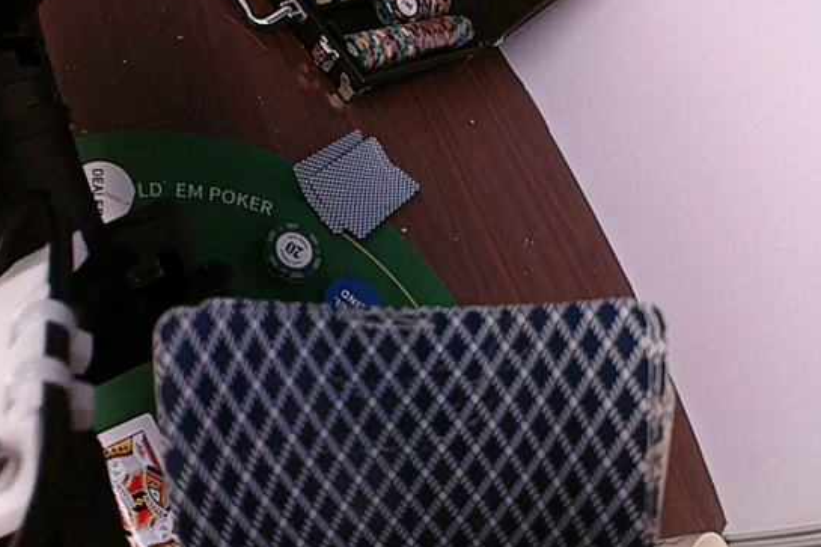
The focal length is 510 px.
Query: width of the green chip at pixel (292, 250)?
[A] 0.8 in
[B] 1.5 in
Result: [B] 1.5 in
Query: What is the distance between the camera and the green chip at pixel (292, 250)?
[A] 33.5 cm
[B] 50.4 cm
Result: [A] 33.5 cm
